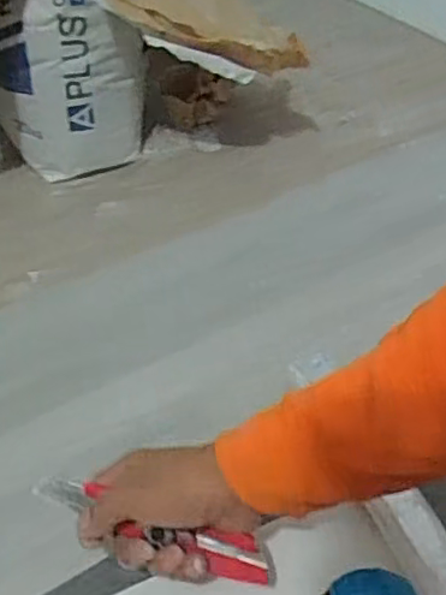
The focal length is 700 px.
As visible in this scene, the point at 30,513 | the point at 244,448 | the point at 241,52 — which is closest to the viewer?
the point at 244,448

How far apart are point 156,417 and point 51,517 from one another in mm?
127

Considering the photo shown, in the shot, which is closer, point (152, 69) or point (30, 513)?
point (30, 513)

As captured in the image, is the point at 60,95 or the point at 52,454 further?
the point at 60,95

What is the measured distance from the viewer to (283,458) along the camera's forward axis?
1.442ft

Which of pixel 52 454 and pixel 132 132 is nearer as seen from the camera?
pixel 52 454

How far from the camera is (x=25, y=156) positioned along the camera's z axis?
0.874 metres

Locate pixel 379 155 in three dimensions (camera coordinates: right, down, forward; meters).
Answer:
(0.203, -0.185, 0.909)

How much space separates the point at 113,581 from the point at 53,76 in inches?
21.79

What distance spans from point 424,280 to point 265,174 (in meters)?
0.266

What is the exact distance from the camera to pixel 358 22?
45.11 inches

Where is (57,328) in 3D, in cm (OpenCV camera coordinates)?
(-16.2, 3.0, 68.0)

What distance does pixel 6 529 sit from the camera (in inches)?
22.19

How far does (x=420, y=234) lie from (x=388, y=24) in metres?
0.531

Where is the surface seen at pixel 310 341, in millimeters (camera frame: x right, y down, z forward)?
(86, 43, 699)

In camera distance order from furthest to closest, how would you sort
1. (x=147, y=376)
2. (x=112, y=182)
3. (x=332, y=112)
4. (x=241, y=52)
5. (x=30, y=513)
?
(x=332, y=112) > (x=112, y=182) > (x=241, y=52) > (x=147, y=376) > (x=30, y=513)

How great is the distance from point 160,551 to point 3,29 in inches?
22.90

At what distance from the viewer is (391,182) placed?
0.867 metres

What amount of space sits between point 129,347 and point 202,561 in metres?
0.250

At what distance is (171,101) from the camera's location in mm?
912

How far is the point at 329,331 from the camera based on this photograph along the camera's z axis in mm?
713

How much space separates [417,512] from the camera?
1.768ft

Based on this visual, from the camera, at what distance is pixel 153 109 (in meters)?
0.905
